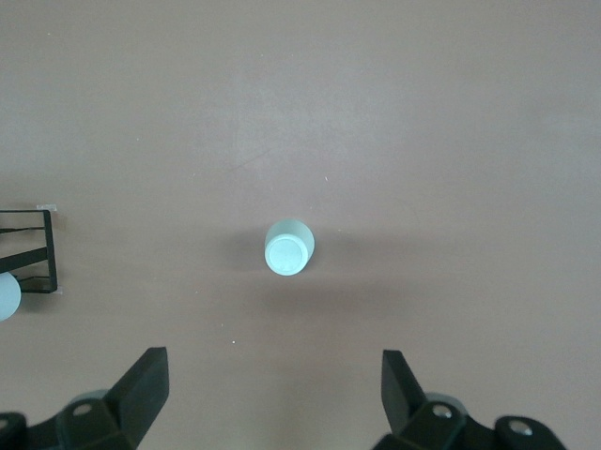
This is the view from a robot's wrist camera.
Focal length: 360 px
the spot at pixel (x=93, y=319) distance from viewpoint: 58.0 centimetres
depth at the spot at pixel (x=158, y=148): 53.9 centimetres
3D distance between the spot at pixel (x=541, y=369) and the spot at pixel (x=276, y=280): 44.7 centimetres
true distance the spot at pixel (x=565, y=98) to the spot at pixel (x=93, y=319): 79.1 centimetres
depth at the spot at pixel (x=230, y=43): 51.6 centimetres
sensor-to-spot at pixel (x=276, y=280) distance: 56.4 centimetres
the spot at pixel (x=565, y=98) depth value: 51.7 centimetres
